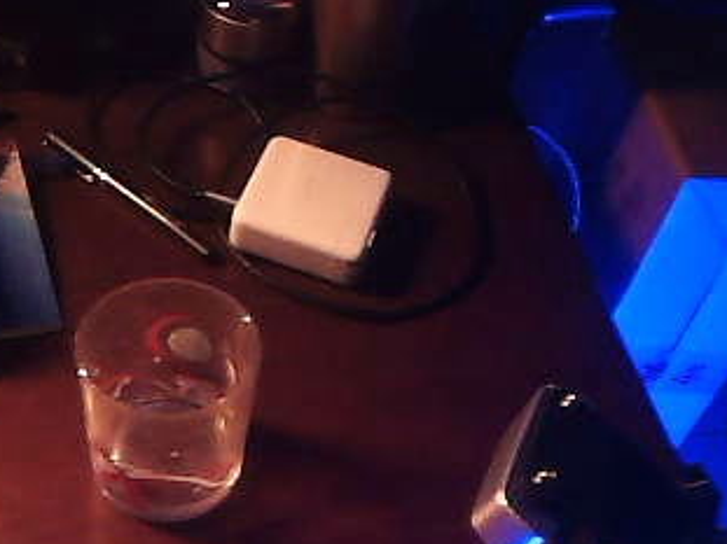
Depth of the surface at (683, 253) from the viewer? The surface at (683, 253) sits about 72.8 centimetres away.
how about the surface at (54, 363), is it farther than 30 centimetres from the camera Yes
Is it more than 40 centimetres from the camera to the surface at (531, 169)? Yes
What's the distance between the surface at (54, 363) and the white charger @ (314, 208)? Best guess: 17.1 centimetres.
